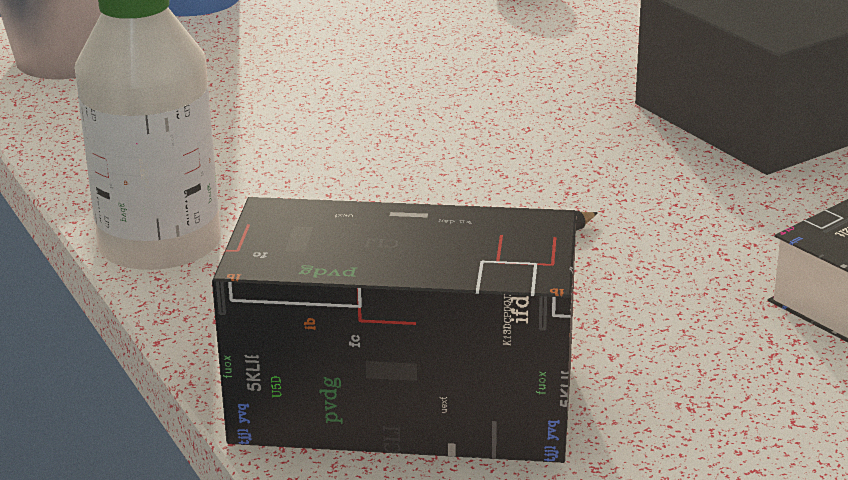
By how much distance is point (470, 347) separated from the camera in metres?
0.595

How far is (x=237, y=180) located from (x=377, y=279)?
0.797 feet

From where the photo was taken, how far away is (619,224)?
2.539ft

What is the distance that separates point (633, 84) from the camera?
910 mm

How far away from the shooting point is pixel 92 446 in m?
1.924

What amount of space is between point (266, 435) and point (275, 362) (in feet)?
0.111

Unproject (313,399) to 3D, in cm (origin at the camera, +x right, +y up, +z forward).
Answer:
(-4.1, -5.9, 61.4)

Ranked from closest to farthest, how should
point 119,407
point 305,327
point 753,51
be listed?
point 305,327 → point 753,51 → point 119,407

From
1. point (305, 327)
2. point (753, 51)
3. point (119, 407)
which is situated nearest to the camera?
point (305, 327)

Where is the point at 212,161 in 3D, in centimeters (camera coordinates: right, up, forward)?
(-9.5, 3.5, 74.5)

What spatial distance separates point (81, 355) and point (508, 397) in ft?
5.117

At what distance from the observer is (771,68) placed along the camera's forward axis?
789mm

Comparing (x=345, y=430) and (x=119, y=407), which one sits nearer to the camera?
(x=345, y=430)

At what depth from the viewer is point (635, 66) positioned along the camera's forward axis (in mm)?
931

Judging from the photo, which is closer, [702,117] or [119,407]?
[702,117]

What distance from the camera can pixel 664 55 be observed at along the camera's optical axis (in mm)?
854

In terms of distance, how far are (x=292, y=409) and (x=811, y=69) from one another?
331 millimetres

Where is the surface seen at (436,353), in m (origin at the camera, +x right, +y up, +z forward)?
(0.005, -0.041, 0.598)

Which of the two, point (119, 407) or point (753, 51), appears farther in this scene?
point (119, 407)

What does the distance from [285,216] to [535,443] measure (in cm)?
12.8

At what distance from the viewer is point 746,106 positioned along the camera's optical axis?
811mm

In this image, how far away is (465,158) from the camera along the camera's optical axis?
83.5 centimetres

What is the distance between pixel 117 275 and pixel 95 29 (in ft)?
0.361
